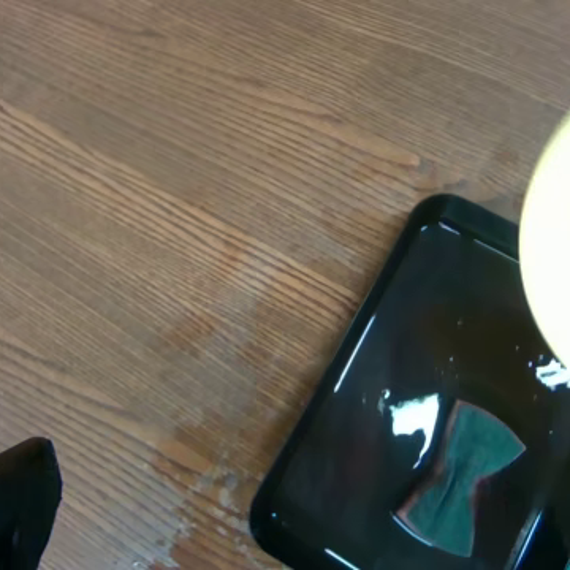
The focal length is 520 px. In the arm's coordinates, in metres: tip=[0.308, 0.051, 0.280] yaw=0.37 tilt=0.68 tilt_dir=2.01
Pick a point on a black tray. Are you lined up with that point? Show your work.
Black tray: at (339, 459)
Going straight down, the gripper lands at: (327, 418)
Gap right in the picture ≈ 0.009 m
Gap up in the picture ≈ -0.029 m
Picture right, in the arm's axes = (cos(yaw), sin(yaw)) = (cos(0.37), sin(0.37)) = (0.932, 0.362)
Picture up, in the arm's axes = (-sin(yaw), cos(yaw)) = (-0.362, 0.932)
Move = gap right * picture right + gap up * picture up = 0.009 * (0.932, 0.362) + (-0.029) * (-0.362, 0.932) = (0.019, -0.024) m
New position = tip + move = (0.308, 0.051) + (0.019, -0.024) = (0.327, 0.027) m
Distance to move = sqrt(0.019^2 + (-0.024)^2) = 0.031 m
Lined up (within 0.02 m)? 0.031 >= 0.02, so no
